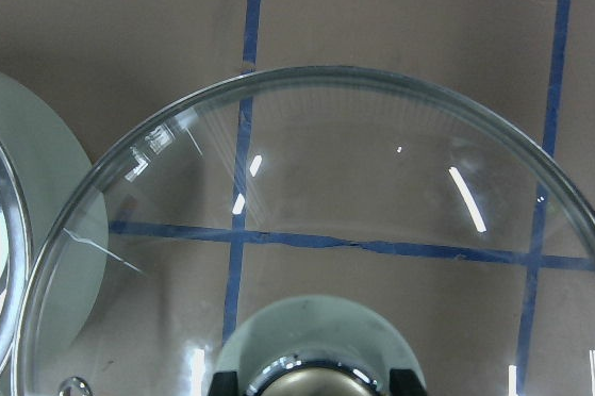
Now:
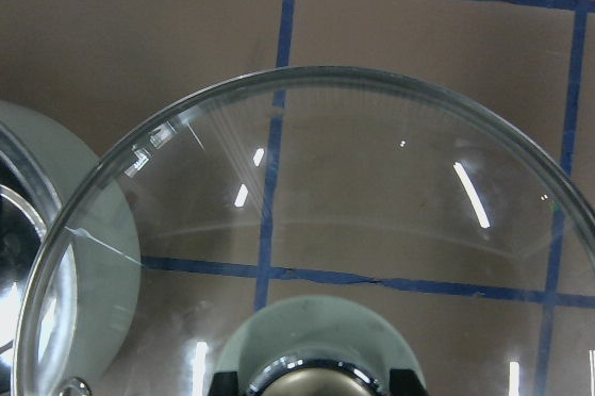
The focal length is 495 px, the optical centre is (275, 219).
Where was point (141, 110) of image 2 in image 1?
[106, 68]
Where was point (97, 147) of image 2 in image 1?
[61, 108]
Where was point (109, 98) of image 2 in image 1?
[72, 56]
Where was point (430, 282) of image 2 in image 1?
[409, 244]
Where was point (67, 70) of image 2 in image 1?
[28, 27]
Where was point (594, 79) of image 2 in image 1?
[582, 30]
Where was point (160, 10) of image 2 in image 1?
out of view
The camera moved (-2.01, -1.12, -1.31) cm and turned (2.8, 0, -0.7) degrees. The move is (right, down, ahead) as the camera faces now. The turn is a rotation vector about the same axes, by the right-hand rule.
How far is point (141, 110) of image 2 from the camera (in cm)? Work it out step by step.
Match in image 1: (106, 68)
Lens distortion: small
With the camera's turn undone = (106, 68) rotated by (-2.8, 0, 0.7) degrees = (110, 92)
Parallax in x = 110 - 141 = -31 px
Pixels from centre = 110 - 275 = -165 px
Depth = (focal length × move right - pixels from centre × move ahead) / parallax = (495 × (-2.01) - (-165) × (-1.31)) / (-31) = (-994.95 - 216.15) / (-31) = -1211.1 / (-31) = 39.1 cm
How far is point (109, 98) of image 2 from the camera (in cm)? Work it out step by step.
Match in image 1: (72, 56)
Lens distortion: small
With the camera's turn undone = (72, 56) rotated by (-2.8, 0, 0.7) degrees = (77, 80)
Parallax in x = 77 - 109 = -32 px
Pixels from centre = 77 - 275 = -198 px
Depth = (focal length × move right - pixels from centre × move ahead) / parallax = (495 × (-2.01) - (-198) × (-1.31)) / (-32) = (-994.95 - 259.38) / (-32) = -1254.33 / (-32) = 39.2 cm
